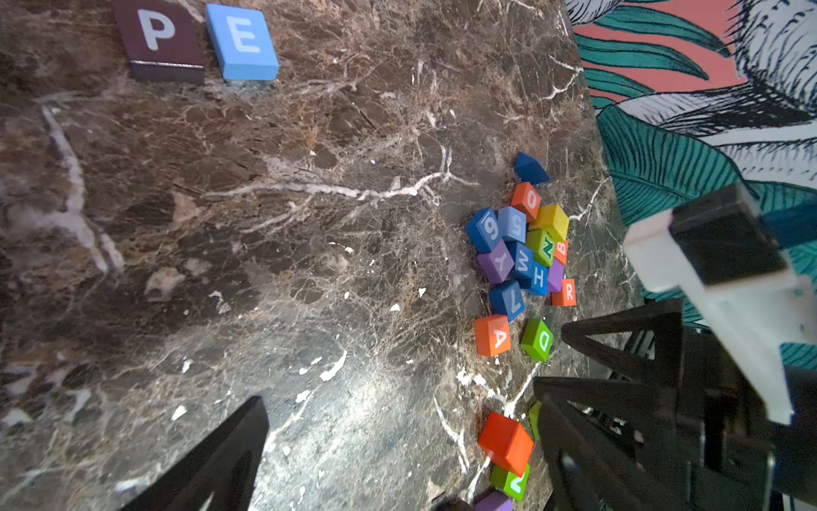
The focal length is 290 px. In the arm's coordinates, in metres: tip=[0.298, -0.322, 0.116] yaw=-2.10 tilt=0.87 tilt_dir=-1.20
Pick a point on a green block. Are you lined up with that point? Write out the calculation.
Green block: pixel (509, 483)
Going straight down, the gripper lands at: (305, 362)
Gap right in the image ~ 0.174 m
Gap up in the image ~ -0.109 m
Image right, in the arm's axes = (cos(yaw), sin(yaw)) = (cos(-2.10), sin(-2.10)) = (-0.505, -0.863)
Image up, in the arm's axes = (-sin(yaw), cos(yaw)) = (0.863, -0.505)
Move = gap right * image right + gap up * image up = 0.174 * (-0.505, -0.863) + (-0.109) * (0.863, -0.505) = (-0.182, -0.095) m
Goal = tip + move = (0.298, -0.322) + (-0.182, -0.095) = (0.116, -0.417) m
Distance to move = sqrt((-0.182)**2 + (-0.095)**2) = 0.205 m
Lined up (within 0.02 m)? 0.205 >= 0.02, so no
